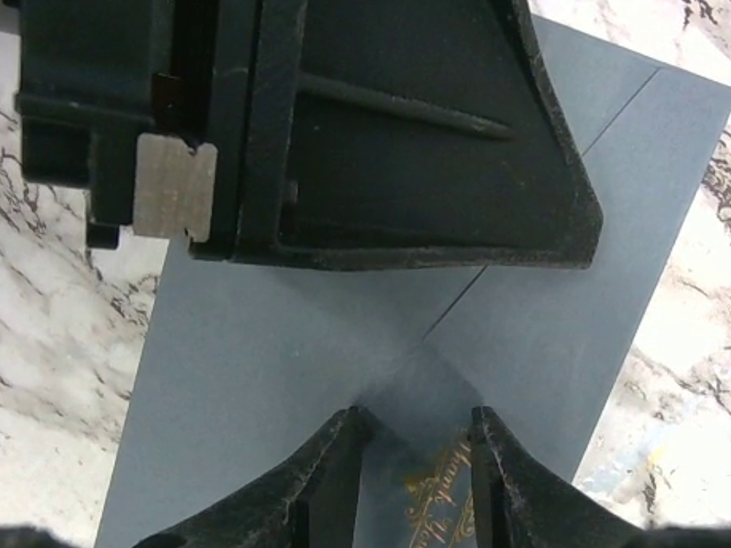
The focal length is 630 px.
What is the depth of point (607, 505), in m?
0.16
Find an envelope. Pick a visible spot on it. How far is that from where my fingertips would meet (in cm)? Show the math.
Where the fingertips would meet: pixel (415, 422), depth ≈ 14.9 cm
Envelope: pixel (255, 351), depth ≈ 15.1 cm
Forward = object depth − fingertip depth = 15.1 − 14.9 = 0.2 cm
Right of the fingertips ≈ -3.9 cm
Down from the fingertips ≈ -1.7 cm
Total distance = √(forward² + right² + down²) = √(0.2² + (-3.9)² + (-1.7)²) = 4.3 cm
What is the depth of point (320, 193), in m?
0.09
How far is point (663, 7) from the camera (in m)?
0.13
